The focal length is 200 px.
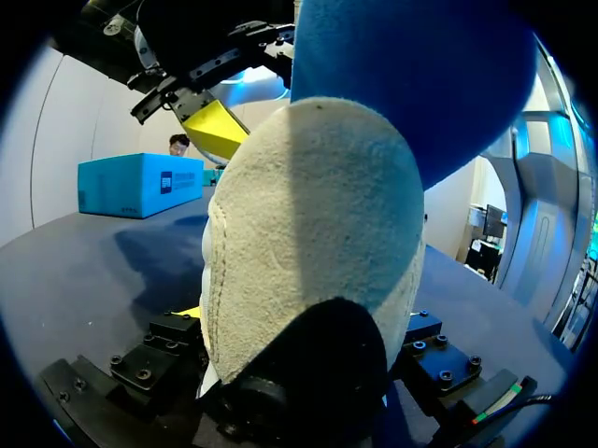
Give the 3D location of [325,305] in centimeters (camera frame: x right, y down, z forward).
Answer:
(0.7, 1.8, 4.4)

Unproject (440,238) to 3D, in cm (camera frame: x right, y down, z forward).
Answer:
(190.2, 13.4, 212.3)

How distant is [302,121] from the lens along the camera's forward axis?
0.155ft

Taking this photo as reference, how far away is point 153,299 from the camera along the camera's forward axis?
12.7 centimetres

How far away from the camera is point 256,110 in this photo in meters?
2.156

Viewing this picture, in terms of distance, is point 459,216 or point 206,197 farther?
point 459,216

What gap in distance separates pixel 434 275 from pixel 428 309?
10.4 cm

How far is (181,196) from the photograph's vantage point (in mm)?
507

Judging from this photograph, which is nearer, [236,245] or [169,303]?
[236,245]

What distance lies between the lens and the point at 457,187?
6.338ft

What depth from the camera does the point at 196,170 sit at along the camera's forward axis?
1.922 feet

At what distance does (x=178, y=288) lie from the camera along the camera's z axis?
15.1cm

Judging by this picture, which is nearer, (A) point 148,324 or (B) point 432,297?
(A) point 148,324

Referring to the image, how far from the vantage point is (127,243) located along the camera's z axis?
210 millimetres

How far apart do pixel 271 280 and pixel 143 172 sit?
42.1 centimetres

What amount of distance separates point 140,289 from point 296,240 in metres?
0.173

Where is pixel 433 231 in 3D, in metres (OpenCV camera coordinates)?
(1.754, 0.046, 2.120)

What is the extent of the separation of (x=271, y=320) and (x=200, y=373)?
5.3cm

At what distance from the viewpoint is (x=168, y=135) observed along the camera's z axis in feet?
6.679

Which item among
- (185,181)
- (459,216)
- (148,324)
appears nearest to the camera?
(148,324)

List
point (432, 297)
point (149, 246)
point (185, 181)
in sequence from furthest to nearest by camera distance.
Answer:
point (185, 181) → point (149, 246) → point (432, 297)

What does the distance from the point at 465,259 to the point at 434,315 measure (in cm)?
287.1

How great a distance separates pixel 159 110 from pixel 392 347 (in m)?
2.972
